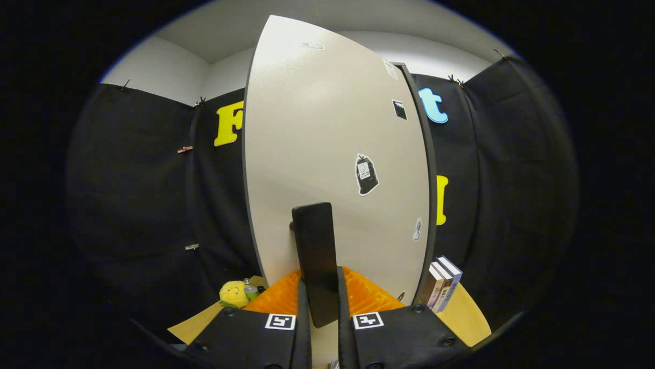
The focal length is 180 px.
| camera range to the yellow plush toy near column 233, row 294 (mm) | 508 |
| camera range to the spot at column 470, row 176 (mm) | 750 |
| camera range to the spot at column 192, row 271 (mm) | 688 |
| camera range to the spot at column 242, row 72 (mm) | 861 |
